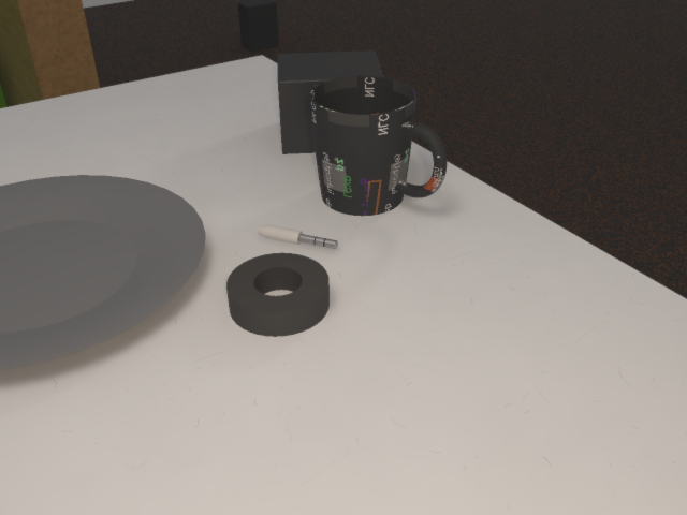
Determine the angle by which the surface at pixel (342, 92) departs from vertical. ~2°
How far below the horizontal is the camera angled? ~34°
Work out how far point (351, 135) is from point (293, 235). ~8.6 cm
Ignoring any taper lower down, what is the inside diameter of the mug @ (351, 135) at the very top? ~8.0 cm
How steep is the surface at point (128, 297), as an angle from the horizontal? ~16°
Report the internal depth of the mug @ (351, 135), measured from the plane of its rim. ~8.6 cm
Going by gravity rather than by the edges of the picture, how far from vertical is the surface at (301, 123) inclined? ~0°
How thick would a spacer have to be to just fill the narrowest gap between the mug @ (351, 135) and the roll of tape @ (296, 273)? ~9.0 cm
